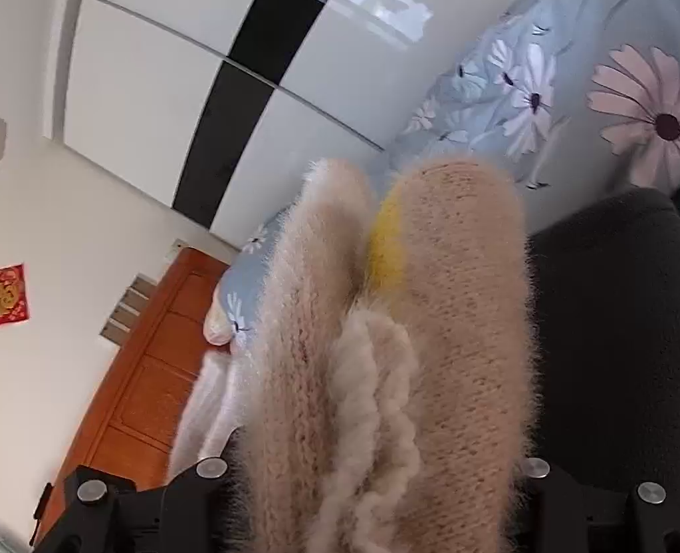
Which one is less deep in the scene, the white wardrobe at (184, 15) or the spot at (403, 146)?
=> spot at (403, 146)
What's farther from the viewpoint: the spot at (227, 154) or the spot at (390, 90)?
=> spot at (227, 154)
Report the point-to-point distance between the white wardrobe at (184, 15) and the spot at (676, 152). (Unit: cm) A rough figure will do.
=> 187
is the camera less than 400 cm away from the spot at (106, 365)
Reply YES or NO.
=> YES
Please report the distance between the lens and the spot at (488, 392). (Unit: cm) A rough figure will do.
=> 8
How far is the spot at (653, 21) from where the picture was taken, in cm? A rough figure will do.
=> 22
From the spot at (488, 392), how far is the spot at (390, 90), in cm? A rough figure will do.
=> 165
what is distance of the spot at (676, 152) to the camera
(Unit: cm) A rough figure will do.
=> 24
